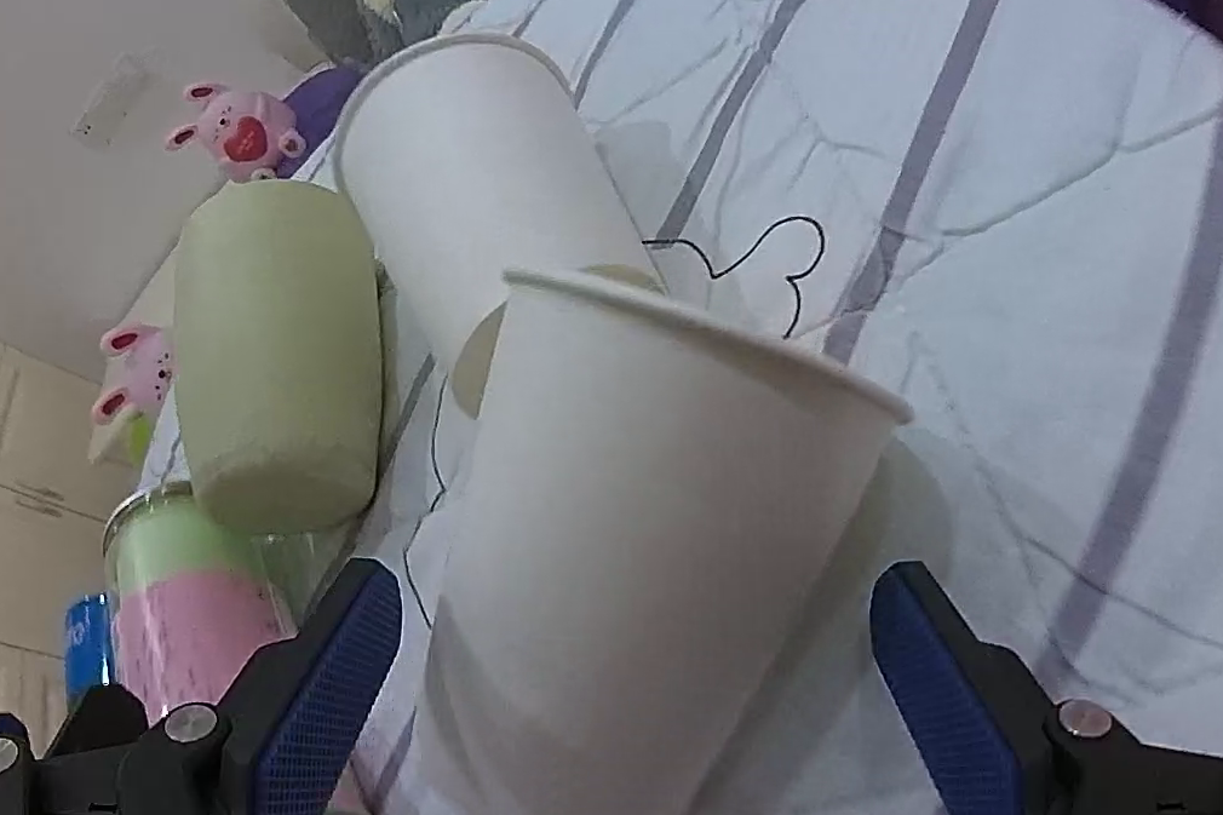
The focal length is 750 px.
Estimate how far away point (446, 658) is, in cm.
11.9
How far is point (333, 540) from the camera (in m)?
0.237
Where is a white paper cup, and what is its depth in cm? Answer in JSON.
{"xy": [669, 475], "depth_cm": 9.9}
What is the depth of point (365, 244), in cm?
24.8
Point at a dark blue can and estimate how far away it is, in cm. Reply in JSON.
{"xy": [90, 621], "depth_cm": 22.9}
